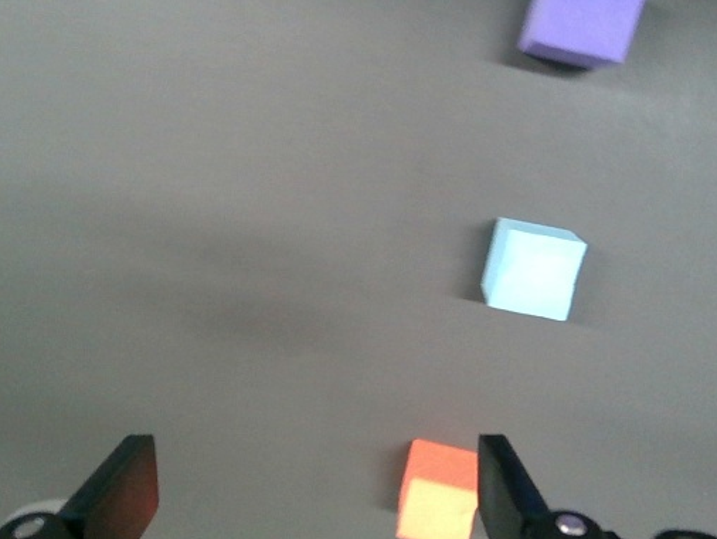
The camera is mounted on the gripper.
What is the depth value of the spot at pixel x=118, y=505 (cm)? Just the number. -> 12.6
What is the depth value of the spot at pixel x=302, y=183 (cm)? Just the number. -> 47.5
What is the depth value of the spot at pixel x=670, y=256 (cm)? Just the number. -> 45.4
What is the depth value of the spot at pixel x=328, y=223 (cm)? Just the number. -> 48.1
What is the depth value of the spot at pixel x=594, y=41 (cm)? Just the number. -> 37.2
